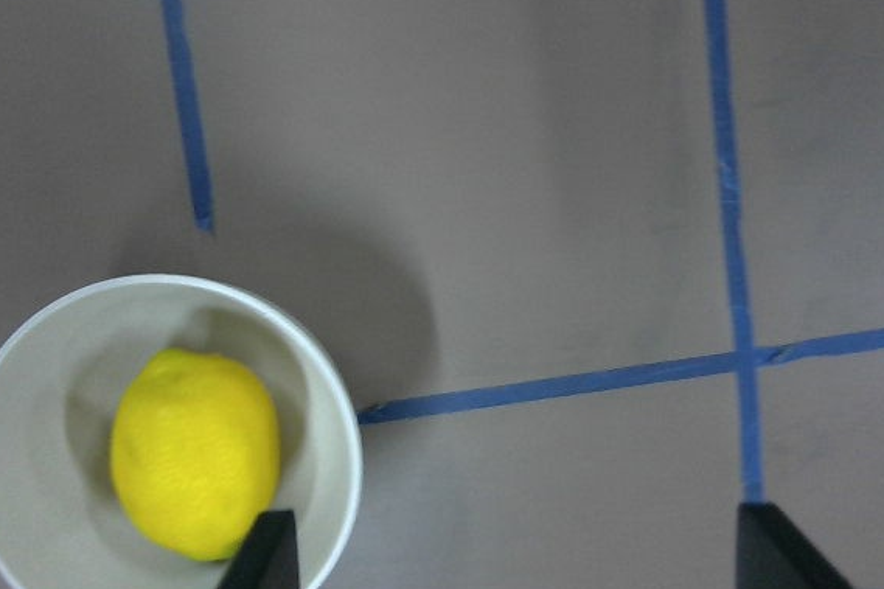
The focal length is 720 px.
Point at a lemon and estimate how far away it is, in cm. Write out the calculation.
Location: (194, 440)
Endpoints: (179, 552), (210, 354)
Span in the image = √((210 - 179)² + (552 - 354)²) = 200 px
Physical span ≈ 8.2 cm
Distance from the camera = focal length × physical span / span in the image = 720 × 8.2 / 200 = 29.5 cm
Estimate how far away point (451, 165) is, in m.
0.33
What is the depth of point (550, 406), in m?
0.35
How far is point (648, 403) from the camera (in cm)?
35.0
